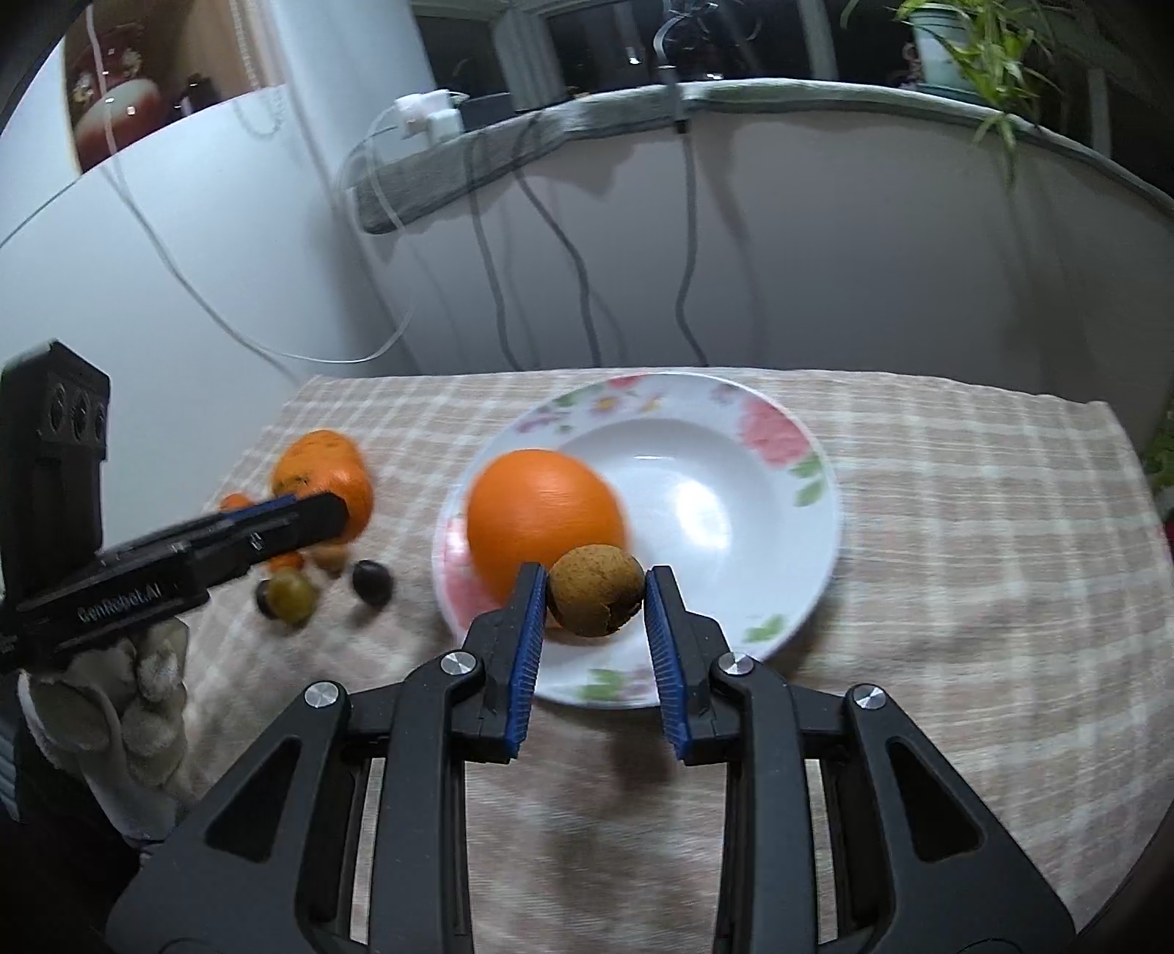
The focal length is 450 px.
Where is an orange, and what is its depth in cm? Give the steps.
Position in the image: (536, 505)
Edge pixels: (468, 544), (604, 482)
Size in pixels = √((604 − 468)² + (544 − 482)²) = 149 px
Physical size ≈ 5.6 cm
Distance = focal length × physical size ÷ size in pixels = 450 × 5.6 ÷ 149 = 16.9 cm
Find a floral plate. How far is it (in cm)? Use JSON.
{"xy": [727, 494], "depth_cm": 20.8}
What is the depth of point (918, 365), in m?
0.394
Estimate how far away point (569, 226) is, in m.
0.430
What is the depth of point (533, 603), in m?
0.101
